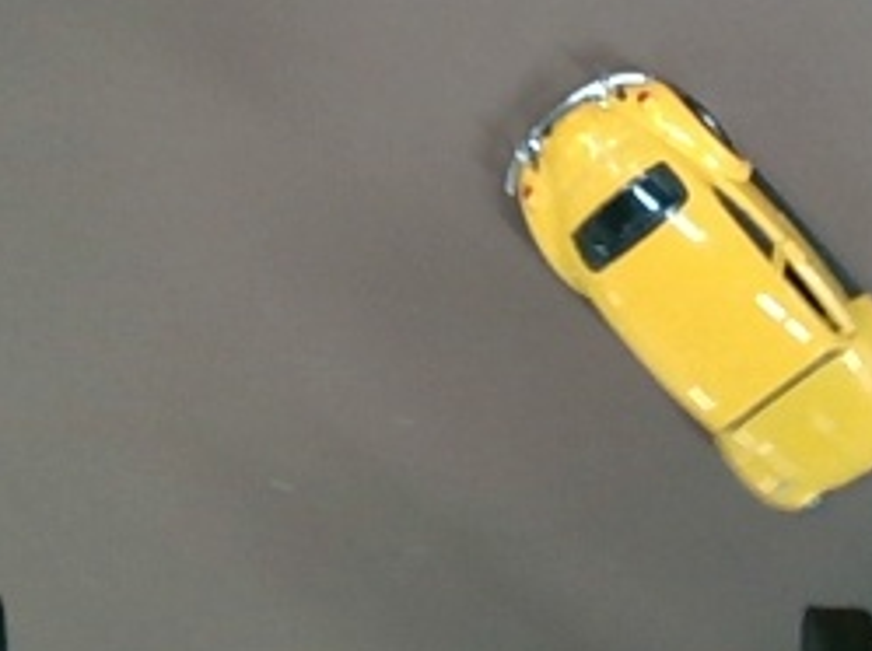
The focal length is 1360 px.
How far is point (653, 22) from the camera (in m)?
0.29
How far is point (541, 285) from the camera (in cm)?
31.3
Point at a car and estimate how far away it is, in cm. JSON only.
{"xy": [726, 295], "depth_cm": 26.4}
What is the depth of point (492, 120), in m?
0.30
